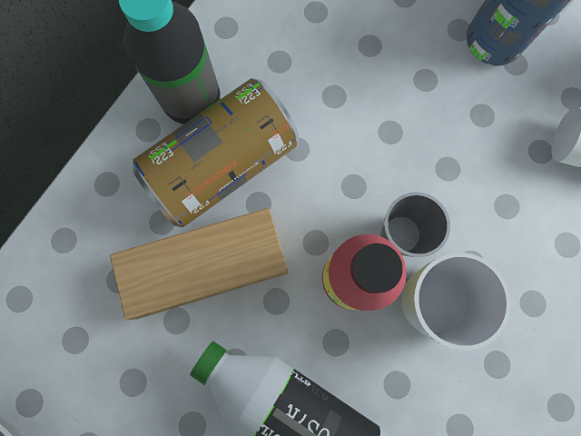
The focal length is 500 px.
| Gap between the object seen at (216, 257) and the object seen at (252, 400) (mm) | 34 millimetres |
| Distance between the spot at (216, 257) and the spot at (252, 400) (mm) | 110 millimetres |
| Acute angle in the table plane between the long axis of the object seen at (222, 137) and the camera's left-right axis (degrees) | 37° |
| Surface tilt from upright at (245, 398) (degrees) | 60° |
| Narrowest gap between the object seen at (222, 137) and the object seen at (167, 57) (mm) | 9 millimetres |
